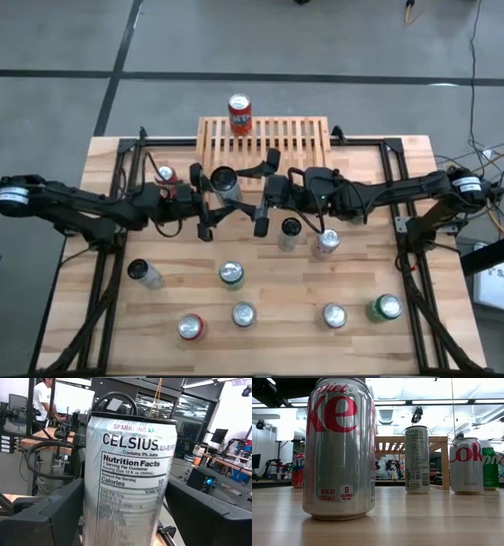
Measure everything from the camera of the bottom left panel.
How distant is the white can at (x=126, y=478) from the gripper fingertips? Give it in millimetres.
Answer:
37 mm
